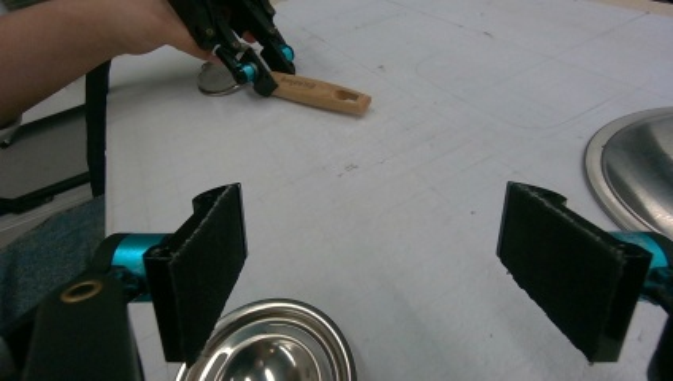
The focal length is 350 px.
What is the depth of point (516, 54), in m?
0.312
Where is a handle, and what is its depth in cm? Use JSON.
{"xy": [305, 91], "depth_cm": 29.6}
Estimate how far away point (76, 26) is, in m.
0.310
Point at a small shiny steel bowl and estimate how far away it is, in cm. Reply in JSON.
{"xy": [276, 342], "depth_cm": 14.7}
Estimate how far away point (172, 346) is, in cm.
6.8
